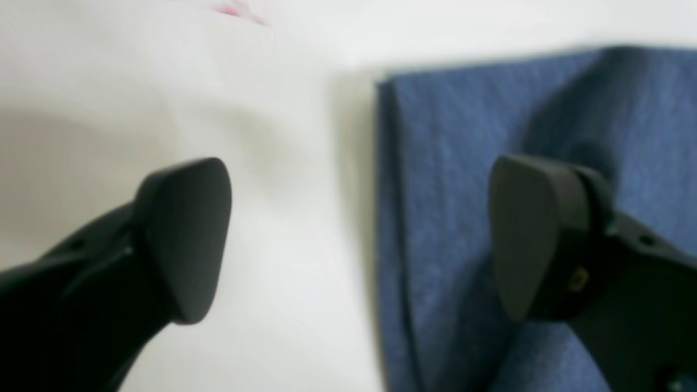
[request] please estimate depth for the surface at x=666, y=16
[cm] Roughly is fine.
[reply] About 18 centimeters.
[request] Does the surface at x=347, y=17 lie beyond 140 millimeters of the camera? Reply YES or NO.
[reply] YES.
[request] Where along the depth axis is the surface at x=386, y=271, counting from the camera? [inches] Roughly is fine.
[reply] About 7 inches.
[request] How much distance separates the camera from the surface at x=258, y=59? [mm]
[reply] About 192 millimeters.
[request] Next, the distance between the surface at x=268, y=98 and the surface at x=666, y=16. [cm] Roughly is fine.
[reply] About 20 centimeters.
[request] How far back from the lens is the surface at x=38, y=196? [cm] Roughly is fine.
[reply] About 19 centimeters.
